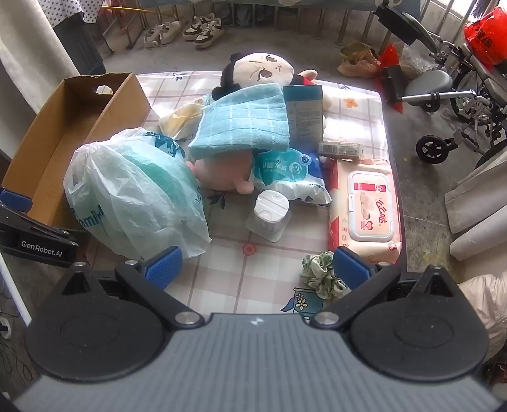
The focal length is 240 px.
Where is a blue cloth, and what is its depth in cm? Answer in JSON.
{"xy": [249, 118], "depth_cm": 35.6}
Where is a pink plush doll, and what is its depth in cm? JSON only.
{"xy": [222, 172], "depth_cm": 37.2}
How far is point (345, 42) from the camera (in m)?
1.317
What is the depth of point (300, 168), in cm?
39.4
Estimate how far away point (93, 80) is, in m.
0.458
